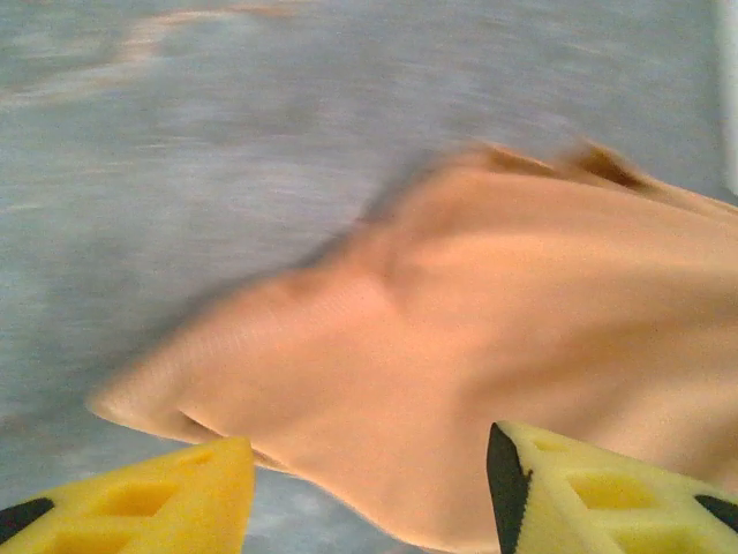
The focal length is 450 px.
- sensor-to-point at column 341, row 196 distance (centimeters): 21.4
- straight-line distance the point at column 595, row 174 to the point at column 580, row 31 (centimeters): 9.7
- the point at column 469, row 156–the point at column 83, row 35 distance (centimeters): 18.6
